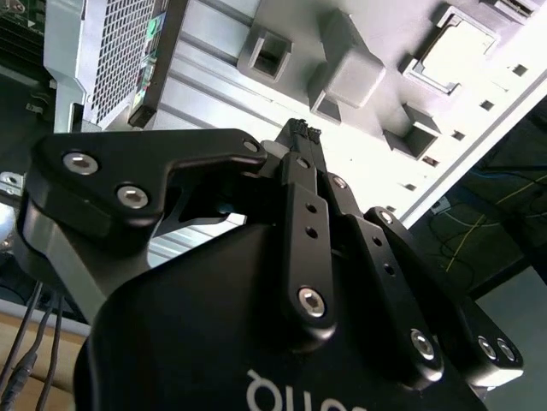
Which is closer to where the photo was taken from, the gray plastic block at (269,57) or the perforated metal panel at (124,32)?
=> the perforated metal panel
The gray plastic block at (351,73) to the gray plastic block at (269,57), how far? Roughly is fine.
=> about 6 in
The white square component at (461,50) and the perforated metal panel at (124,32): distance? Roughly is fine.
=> about 11 in
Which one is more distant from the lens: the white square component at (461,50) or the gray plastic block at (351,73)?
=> the white square component
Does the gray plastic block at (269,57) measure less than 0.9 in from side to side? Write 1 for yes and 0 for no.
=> 0
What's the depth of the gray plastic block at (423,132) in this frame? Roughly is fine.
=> about 14 in
